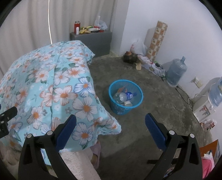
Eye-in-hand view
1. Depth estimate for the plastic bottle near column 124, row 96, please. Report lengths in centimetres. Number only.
54.5
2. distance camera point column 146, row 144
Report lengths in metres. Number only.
0.559
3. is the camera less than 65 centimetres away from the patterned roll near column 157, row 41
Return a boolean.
False
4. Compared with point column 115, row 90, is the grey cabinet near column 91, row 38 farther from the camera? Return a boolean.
True
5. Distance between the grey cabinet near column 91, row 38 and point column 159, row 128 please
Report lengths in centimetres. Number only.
117.8
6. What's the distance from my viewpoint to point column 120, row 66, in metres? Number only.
1.157
